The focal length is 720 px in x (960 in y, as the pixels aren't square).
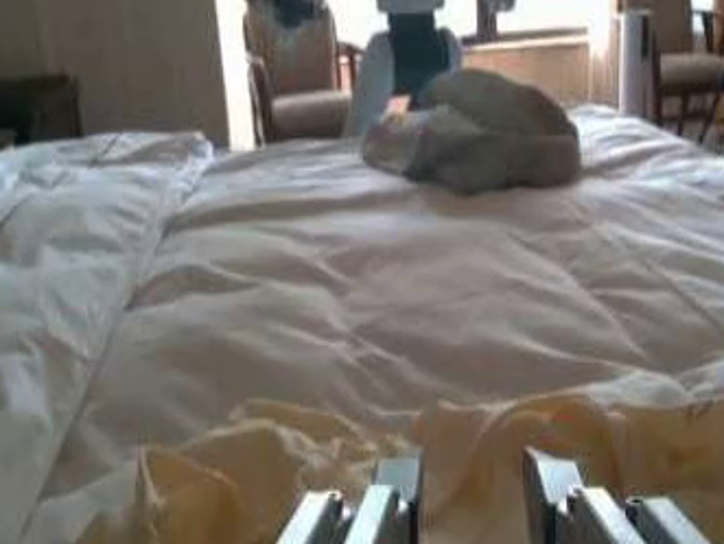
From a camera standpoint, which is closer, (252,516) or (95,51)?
(252,516)

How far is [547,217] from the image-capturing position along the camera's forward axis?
3.377 feet

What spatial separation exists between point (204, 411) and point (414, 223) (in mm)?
488

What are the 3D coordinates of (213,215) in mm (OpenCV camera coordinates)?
(-240, -72, 1205)

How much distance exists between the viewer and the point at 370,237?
1027mm

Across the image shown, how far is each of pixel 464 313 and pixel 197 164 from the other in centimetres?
85.8

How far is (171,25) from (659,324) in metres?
2.999

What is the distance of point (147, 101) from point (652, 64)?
8.238 ft

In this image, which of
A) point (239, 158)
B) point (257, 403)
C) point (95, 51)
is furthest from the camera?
point (95, 51)

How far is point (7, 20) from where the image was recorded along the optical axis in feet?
10.562

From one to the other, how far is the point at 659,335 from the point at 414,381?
25.7 centimetres

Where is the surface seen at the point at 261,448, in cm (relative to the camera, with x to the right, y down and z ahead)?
(-7.2, 9.7, 53.8)

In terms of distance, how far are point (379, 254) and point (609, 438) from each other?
19.56 inches

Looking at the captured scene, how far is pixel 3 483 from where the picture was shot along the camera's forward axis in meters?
0.581

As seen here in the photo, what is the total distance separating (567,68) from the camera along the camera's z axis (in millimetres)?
4636

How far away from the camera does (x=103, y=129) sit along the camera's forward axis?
3.349m

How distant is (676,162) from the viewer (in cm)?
124.0

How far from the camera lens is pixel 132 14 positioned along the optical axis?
3303 mm

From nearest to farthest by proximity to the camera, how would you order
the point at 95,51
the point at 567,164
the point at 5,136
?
the point at 567,164 < the point at 5,136 < the point at 95,51

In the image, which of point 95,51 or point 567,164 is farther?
point 95,51

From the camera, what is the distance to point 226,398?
692 millimetres

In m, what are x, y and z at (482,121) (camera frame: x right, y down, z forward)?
(0.244, -0.229, 1.406)

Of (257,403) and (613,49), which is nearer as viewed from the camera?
(257,403)
